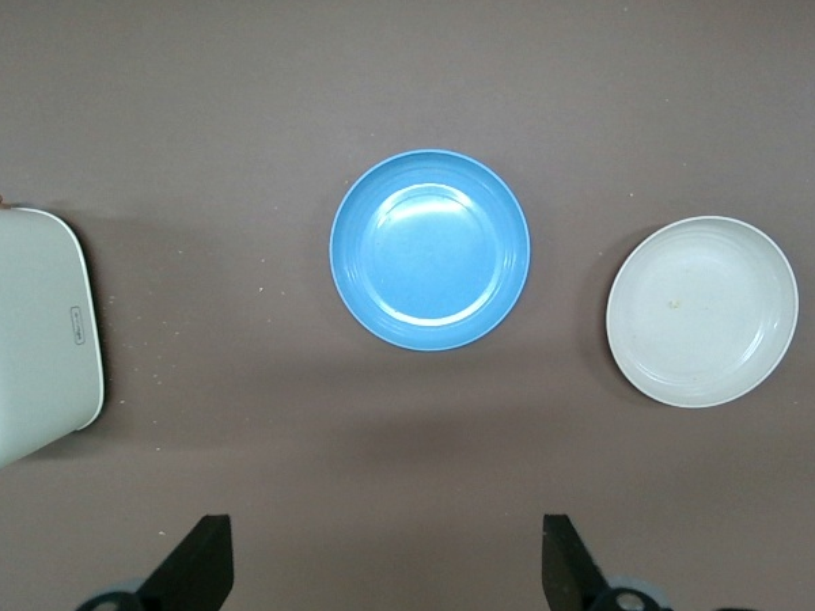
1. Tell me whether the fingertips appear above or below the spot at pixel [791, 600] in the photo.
In the photo, the fingertips are above the spot at pixel [791, 600].
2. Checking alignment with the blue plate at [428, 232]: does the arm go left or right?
Looks like right.
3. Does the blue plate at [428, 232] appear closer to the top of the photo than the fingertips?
Yes.
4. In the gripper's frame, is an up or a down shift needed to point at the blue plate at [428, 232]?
It's up in the gripper's frame.
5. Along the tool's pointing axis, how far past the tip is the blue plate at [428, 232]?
15.2 in from the fingertips.
